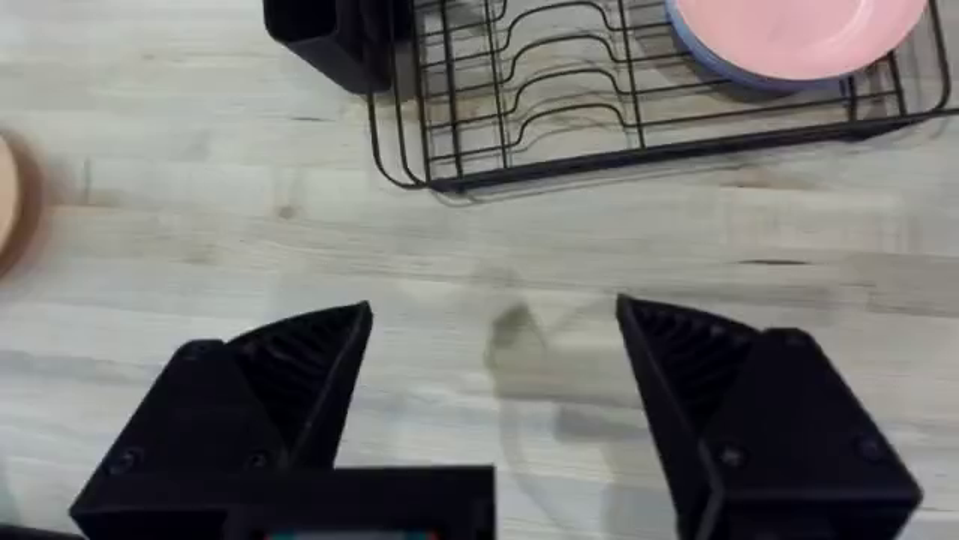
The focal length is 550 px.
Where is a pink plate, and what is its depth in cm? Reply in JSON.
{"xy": [794, 39], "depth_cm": 39.9}
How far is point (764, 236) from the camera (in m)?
0.43
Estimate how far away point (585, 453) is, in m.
0.43
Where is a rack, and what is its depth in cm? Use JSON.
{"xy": [550, 89], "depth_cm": 46.3}
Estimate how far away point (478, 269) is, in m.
0.46
